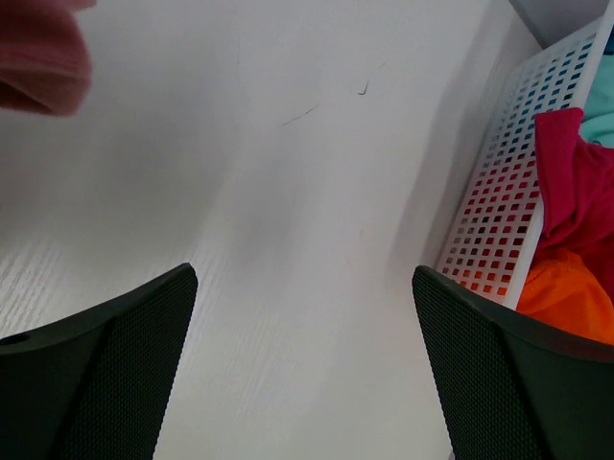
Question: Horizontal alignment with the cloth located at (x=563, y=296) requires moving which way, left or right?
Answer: Right.

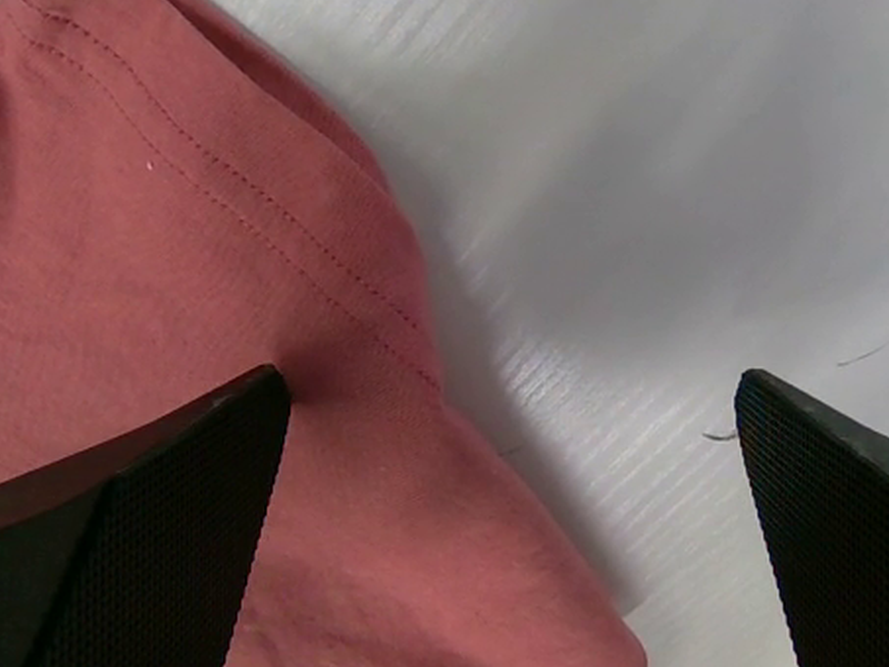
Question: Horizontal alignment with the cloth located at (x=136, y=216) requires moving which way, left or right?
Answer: Left.

